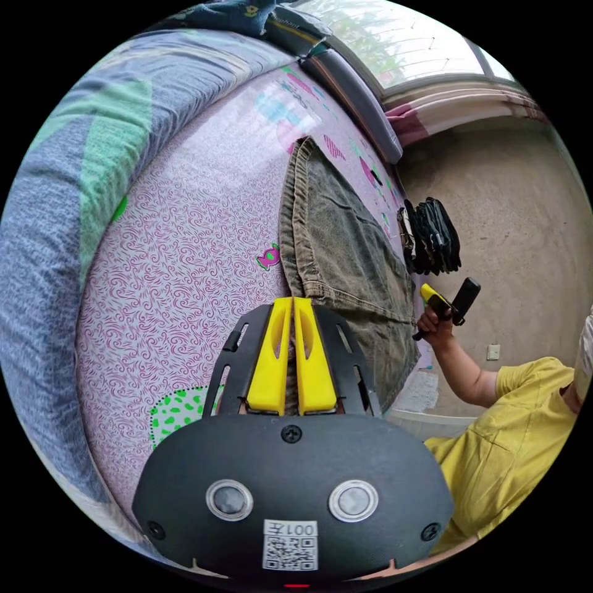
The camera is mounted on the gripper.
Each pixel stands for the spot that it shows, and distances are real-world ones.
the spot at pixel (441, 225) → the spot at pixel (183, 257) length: 1.08 metres
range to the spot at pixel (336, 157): 0.41 metres
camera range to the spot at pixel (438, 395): 0.97 metres
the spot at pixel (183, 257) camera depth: 0.14 metres
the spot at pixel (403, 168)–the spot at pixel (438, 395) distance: 2.14 metres
